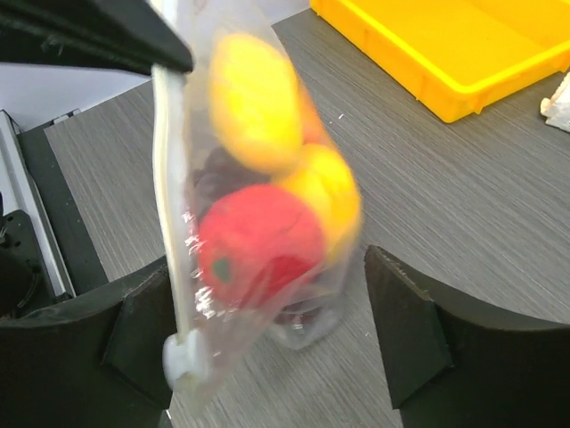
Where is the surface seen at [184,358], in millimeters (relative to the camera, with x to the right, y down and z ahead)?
(-32, 46, 110)

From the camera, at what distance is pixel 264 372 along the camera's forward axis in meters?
0.296

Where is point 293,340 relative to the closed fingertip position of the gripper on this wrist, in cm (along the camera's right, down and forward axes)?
(0.9, 9.3, 15.6)

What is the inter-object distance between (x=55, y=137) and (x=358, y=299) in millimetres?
451

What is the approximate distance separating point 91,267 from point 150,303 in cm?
31.6

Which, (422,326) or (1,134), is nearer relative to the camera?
(422,326)

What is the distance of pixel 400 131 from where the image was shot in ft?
1.412

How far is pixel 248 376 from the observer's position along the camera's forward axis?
0.295 meters

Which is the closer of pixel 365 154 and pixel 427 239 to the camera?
pixel 427 239

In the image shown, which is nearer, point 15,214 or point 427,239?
point 427,239

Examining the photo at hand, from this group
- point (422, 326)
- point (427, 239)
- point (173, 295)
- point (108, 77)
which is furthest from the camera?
point (108, 77)

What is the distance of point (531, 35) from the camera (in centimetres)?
49.6

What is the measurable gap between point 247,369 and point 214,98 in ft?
0.764

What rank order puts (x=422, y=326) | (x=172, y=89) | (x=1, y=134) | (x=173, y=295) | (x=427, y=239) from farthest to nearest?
(x=1, y=134) → (x=427, y=239) → (x=172, y=89) → (x=173, y=295) → (x=422, y=326)

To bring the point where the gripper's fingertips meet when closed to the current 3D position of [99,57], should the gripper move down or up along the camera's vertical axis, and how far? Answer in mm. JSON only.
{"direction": "up", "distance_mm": 76}

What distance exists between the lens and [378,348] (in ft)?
0.983

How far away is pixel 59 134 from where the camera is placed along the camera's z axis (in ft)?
1.565

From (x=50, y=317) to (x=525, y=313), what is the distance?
1.170ft

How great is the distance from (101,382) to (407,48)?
1.481 ft

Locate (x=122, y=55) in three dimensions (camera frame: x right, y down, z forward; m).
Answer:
(-0.062, -0.060, 0.130)

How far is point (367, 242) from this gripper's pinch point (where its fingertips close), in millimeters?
221

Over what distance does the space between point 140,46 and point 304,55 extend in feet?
1.455

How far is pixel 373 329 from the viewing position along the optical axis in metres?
0.308

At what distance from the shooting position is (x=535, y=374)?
0.053m

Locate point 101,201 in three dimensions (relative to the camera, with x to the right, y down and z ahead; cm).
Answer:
(-21.7, -1.4, 40.8)

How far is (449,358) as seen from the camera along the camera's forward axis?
74mm

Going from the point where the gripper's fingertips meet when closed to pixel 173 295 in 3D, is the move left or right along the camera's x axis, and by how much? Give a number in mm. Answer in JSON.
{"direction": "left", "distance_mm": 34}
